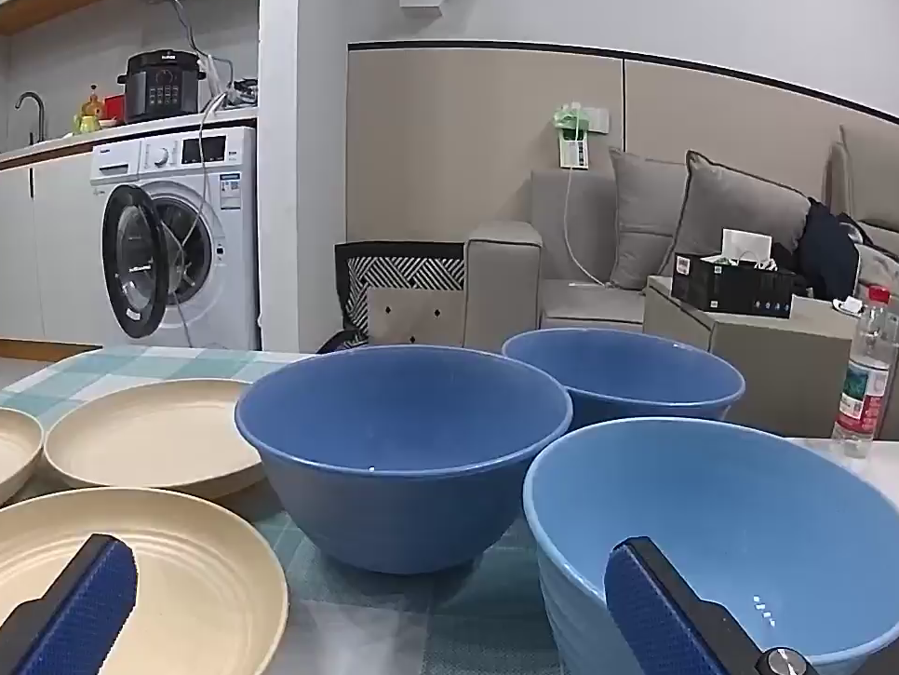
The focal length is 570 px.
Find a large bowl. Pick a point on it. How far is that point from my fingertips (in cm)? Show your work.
Where the fingertips would meet: pixel (375, 539), depth ≈ 12.9 cm
Large bowl: pixel (398, 454), depth ≈ 34.5 cm
Ahead = object depth - fingertip depth = 34.5 - 12.9 = 21.6 cm
Right of the fingertips ≈ 1.6 cm
Down from the fingertips ≈ 0.8 cm
Straight-line distance = sqrt(ahead^2 + right^2 + down^2) = sqrt(21.6^2 + 1.6^2 + 0.8^2) = 21.7 cm
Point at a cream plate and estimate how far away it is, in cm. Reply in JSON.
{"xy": [160, 434], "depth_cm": 43.9}
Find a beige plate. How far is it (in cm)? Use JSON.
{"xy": [202, 631], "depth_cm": 22.8}
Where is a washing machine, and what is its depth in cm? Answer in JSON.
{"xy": [176, 198], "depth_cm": 164.2}
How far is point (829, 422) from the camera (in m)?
0.655
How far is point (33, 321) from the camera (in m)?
2.085
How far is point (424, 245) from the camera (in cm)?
208.0
